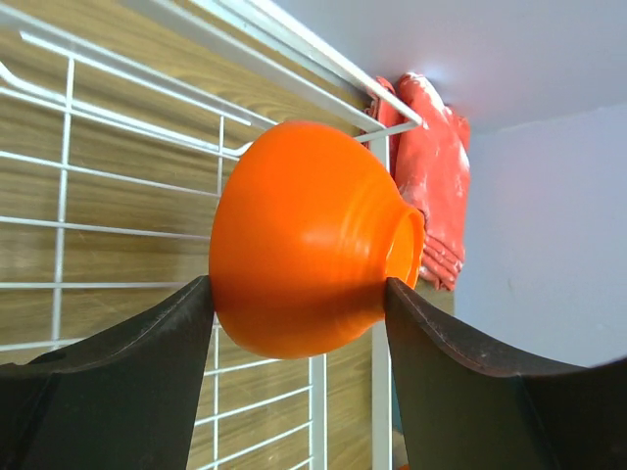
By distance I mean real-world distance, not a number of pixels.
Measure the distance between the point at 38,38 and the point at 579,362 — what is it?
702 millimetres

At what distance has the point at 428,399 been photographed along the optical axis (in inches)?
3.49

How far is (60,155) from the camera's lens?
0.210m

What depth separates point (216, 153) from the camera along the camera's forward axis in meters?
0.286

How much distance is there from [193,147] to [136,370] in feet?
0.719

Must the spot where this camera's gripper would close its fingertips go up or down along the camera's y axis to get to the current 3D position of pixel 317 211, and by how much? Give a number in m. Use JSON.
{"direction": "up", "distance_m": 0.029}

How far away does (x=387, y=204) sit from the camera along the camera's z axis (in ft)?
0.501

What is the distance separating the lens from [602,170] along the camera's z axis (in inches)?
21.61

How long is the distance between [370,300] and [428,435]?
0.204 ft

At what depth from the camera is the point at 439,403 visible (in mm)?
81

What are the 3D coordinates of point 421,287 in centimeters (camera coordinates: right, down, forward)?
(14.9, 6.7, 54.1)

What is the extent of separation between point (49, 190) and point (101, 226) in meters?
0.032

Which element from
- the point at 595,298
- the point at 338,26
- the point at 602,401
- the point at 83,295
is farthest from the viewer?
the point at 595,298

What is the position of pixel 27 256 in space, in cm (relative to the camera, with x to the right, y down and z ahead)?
(-15.0, 0.9, 19.7)

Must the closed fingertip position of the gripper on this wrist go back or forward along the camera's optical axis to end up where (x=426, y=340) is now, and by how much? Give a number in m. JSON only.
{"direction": "back", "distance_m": 0.060}

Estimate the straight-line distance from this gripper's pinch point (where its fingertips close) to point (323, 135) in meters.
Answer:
0.062

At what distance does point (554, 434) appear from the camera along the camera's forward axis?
0.047 meters

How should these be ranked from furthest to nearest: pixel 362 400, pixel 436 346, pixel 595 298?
pixel 595 298, pixel 362 400, pixel 436 346

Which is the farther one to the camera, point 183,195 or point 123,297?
point 183,195

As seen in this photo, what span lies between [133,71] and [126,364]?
224 mm

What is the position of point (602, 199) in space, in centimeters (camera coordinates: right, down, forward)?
(41.3, -5.8, 54.8)

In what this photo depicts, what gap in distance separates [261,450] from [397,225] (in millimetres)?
248

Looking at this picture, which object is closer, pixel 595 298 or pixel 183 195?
pixel 183 195

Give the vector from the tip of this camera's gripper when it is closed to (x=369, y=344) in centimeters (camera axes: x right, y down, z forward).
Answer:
(6.7, 9.9, 28.4)

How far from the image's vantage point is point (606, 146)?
0.547m

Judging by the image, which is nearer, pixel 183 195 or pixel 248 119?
pixel 183 195

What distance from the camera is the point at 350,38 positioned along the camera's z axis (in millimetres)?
389
